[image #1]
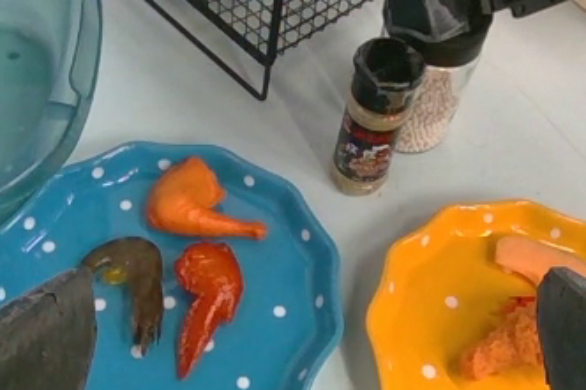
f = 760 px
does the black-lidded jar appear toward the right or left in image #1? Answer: right
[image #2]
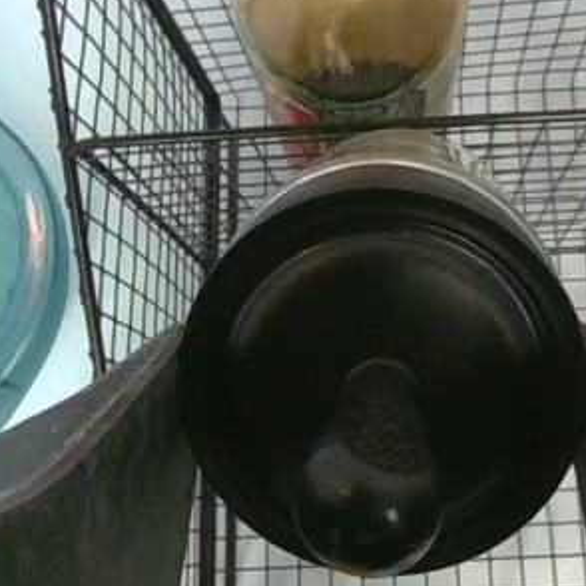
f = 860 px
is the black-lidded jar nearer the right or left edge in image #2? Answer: right
